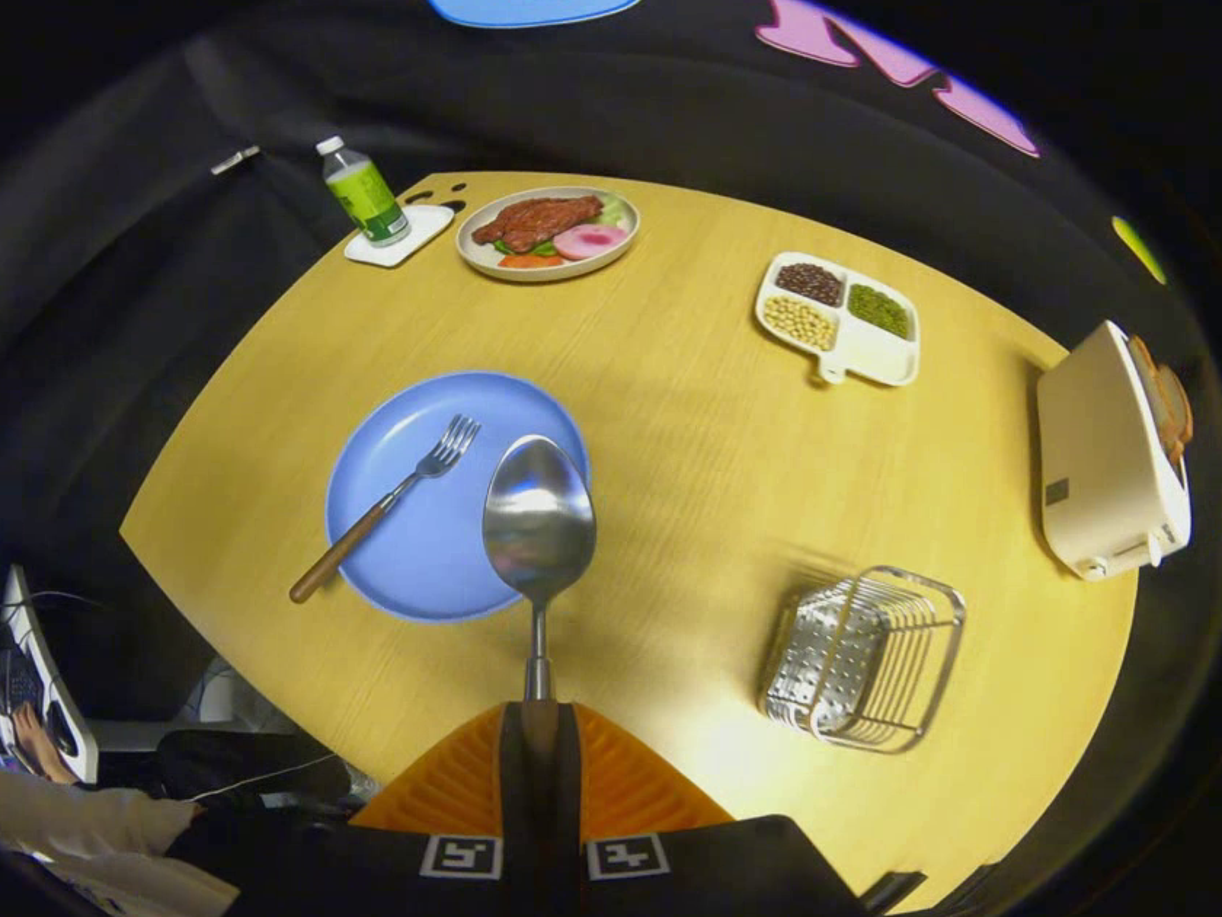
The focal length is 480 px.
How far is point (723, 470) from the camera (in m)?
0.319
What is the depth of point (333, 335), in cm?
45.2
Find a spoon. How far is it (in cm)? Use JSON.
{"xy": [537, 508], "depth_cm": 16.1}
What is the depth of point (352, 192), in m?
0.398
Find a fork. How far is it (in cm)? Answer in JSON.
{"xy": [458, 431], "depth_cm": 35.9}
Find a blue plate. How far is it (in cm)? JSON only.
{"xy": [421, 574], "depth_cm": 32.6}
